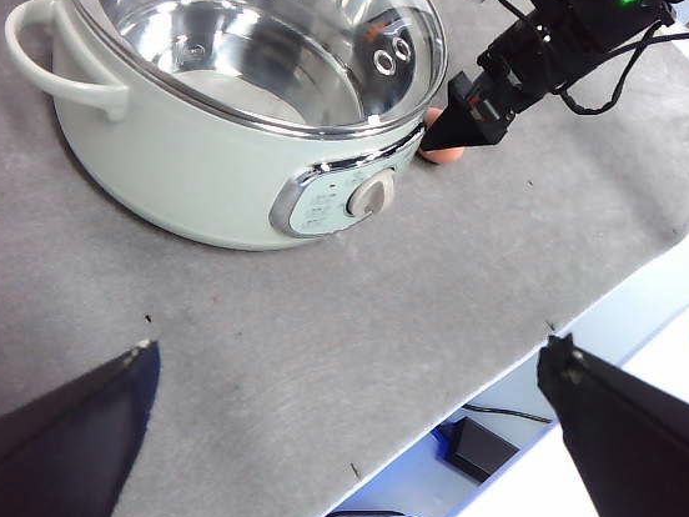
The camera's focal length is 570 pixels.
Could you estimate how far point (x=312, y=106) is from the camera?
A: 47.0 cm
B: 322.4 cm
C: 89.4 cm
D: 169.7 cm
A

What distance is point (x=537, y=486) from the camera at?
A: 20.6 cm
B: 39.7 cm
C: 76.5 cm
B

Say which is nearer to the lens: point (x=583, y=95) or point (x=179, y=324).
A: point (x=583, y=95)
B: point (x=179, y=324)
B

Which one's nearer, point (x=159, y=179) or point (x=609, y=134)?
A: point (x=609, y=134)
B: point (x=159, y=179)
B

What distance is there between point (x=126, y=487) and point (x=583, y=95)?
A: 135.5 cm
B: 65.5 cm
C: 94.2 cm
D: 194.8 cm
B

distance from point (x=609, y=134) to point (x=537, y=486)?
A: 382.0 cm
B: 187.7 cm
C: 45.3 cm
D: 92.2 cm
C

